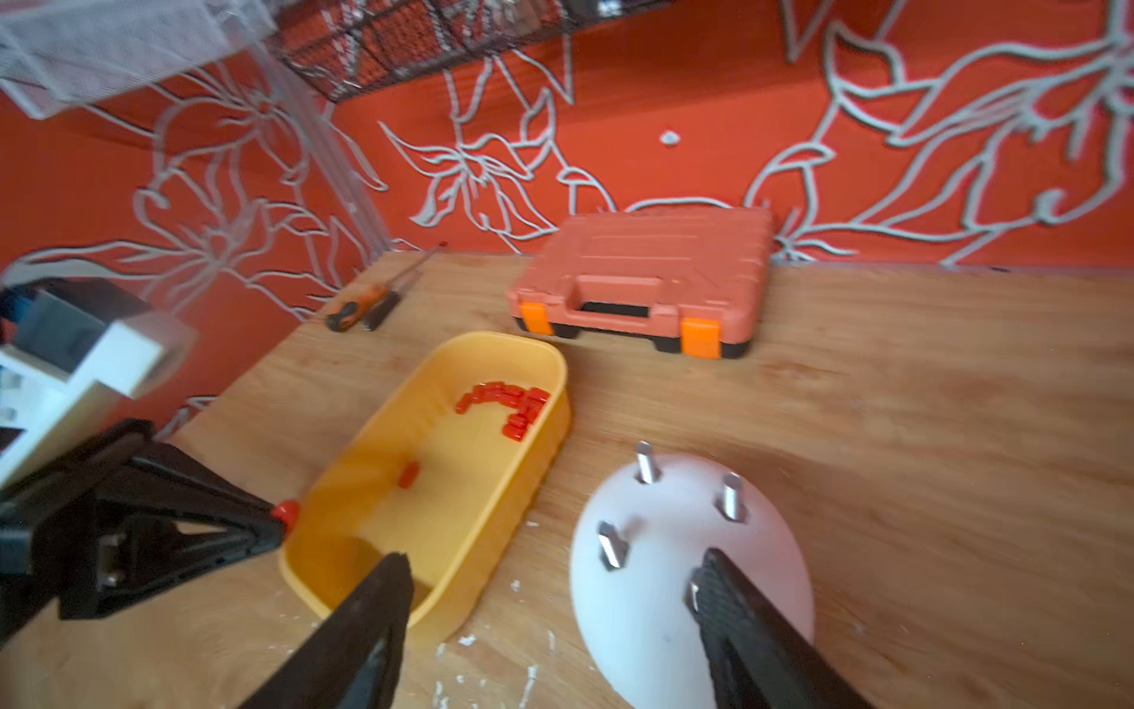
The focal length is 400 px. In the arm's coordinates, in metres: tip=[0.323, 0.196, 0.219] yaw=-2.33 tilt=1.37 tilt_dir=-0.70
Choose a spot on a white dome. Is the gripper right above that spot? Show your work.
White dome: at (644, 589)
Spot straight below the gripper: below the picture
Error right in the picture ≈ 0.013 m
Error up in the picture ≈ 0.029 m
Picture right, in the arm's axes = (cos(yaw), sin(yaw)) = (cos(-2.33), sin(-2.33)) = (-0.688, -0.725)
Picture up, in the arm's axes = (-sin(yaw), cos(yaw)) = (0.725, -0.688)
Move = error right × picture right + error up × picture up = 0.013 × (-0.688, -0.725) + 0.029 × (0.725, -0.688) = (0.012, -0.029) m
Goal = tip + move = (0.323, 0.196) + (0.012, -0.029) = (0.335, 0.167) m
Distance to move = √(0.012² + (-0.029)²) = 0.031 m
Lined up (within 0.02 m)? 0.031 ≥ 0.02, so no
